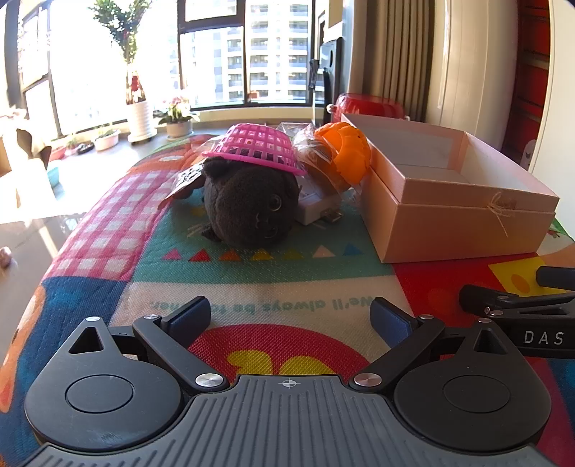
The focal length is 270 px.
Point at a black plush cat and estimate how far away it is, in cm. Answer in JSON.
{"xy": [250, 201], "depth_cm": 16.0}
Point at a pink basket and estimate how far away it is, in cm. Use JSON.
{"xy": [252, 143], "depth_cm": 17.3}
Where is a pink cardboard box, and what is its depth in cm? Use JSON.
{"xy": [440, 195], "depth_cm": 15.2}
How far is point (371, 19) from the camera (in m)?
0.739
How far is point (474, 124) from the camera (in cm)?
68.5
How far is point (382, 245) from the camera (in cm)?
18.3
